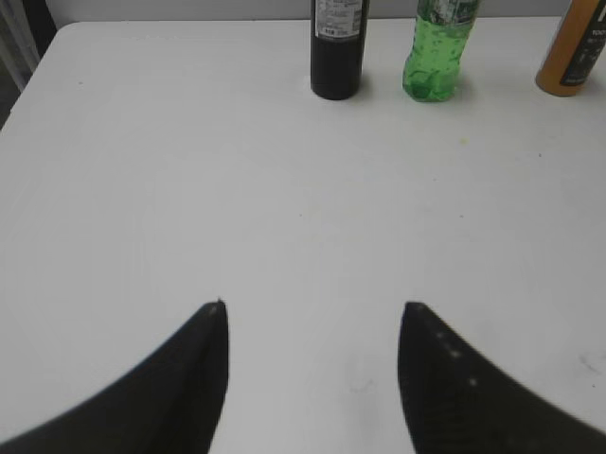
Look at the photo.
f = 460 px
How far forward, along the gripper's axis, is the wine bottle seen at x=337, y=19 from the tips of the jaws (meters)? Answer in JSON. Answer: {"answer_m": 0.398}
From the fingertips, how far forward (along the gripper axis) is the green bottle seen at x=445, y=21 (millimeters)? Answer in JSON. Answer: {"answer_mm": 399}
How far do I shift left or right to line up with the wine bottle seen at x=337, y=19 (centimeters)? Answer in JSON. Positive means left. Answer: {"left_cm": -2.9}
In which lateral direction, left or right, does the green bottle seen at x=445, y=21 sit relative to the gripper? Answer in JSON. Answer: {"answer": "right"}
